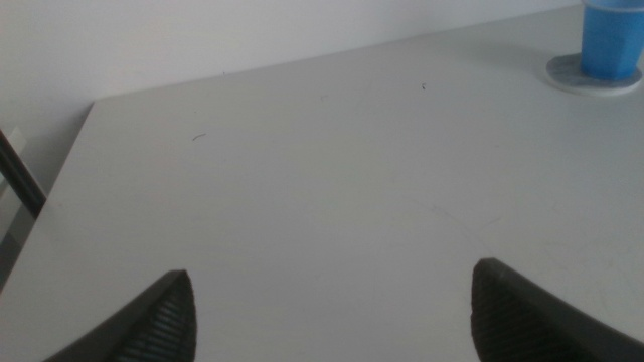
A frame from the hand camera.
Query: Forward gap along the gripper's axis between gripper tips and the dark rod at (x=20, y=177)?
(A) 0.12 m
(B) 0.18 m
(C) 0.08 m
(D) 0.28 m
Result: (D)
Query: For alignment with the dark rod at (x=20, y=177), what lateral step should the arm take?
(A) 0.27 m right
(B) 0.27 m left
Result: (B)
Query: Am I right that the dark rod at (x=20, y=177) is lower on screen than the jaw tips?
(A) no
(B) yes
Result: (A)
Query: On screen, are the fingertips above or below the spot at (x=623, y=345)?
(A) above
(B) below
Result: (A)
